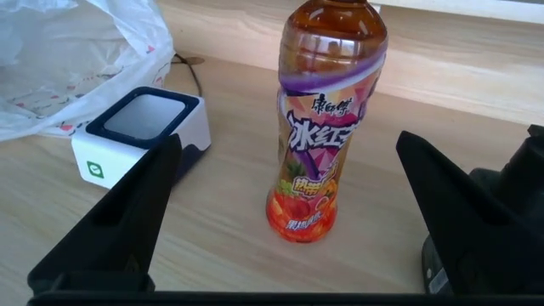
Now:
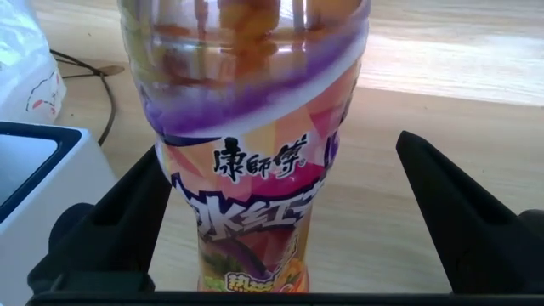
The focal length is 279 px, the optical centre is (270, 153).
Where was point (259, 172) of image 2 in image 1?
[329, 112]
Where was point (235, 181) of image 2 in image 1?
[318, 114]
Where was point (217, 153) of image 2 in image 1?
[315, 100]
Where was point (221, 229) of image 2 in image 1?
[304, 142]
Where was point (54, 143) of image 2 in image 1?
[183, 104]
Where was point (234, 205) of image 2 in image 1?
[315, 126]
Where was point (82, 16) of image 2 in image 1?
[178, 16]
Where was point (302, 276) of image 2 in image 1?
[334, 196]
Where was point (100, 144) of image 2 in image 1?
hidden
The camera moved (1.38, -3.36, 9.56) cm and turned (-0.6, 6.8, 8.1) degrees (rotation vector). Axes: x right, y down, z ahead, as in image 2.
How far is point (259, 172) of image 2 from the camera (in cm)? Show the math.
Same point in image 1: (329, 112)
Lens distortion: small
Corrected for the turn = (329, 112) rotated by (0.6, -6.8, -8.1) degrees = (289, 104)
Shift in y = 104 - 172 = -68 px
Pixels from centre = 104 - 153 = -49 px
Depth = (focal length × move down - pixels from centre × move ahead) / shift = (279 × (-3.36) - (-49) × 9.56) / (-68) = (-937.44 - (-468.44)) / (-68) = -469 / (-68) = 6.9 cm
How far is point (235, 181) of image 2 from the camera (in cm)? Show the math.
Same point in image 1: (318, 114)
Lens distortion: small
Corrected for the turn = (318, 114) rotated by (0.6, -6.8, -8.1) degrees = (279, 108)
Shift in y = 108 - 181 = -73 px
Pixels from centre = 108 - 153 = -45 px
Depth = (focal length × move down - pixels from centre × move ahead) / shift = (279 × (-3.36) - (-45) × 9.56) / (-73) = (-937.44 - (-430.2)) / (-73) = -507.24 / (-73) = 6.9 cm
